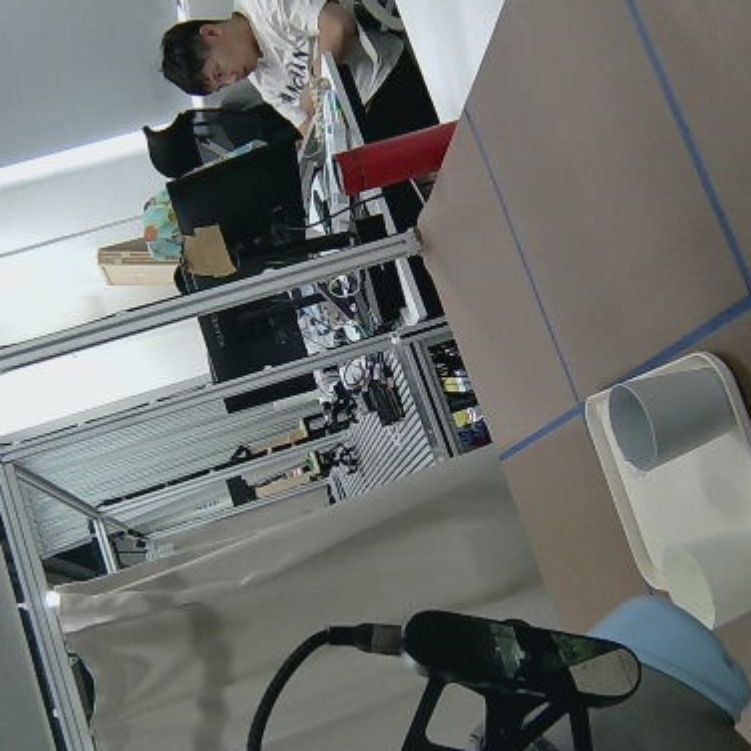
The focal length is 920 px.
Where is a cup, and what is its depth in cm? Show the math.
Position in the image: (666, 414)
Edge pixels: (613, 436), (723, 389)
Size in pixels = √((723 − 613)² + (436 − 389)²) = 120 px
Physical size ≈ 9.6 cm
Depth = focal length × physical size ÷ size in pixels = 920 × 9.6 ÷ 120 = 73.6 cm
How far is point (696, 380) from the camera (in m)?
0.752
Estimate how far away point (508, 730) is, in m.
0.417
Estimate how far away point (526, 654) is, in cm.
41.9
